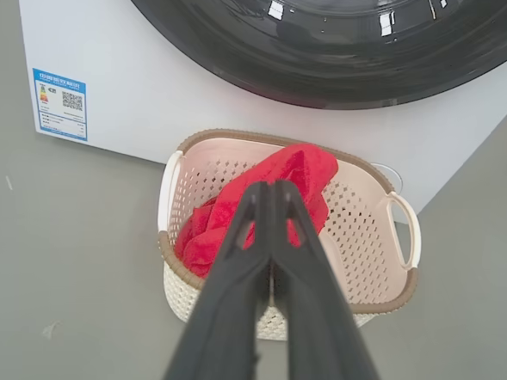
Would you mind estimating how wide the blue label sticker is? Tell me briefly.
The blue label sticker has a width of 70 millimeters.

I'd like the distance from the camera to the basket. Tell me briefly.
In camera coordinates, the basket has a depth of 566 millimeters.

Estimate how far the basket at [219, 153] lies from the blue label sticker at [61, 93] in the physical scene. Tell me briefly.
Between the blue label sticker at [61, 93] and the basket at [219, 153], the distance is 231 millimeters.

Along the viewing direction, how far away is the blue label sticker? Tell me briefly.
Relative to the camera, the blue label sticker sits at a depth of 563 millimeters.

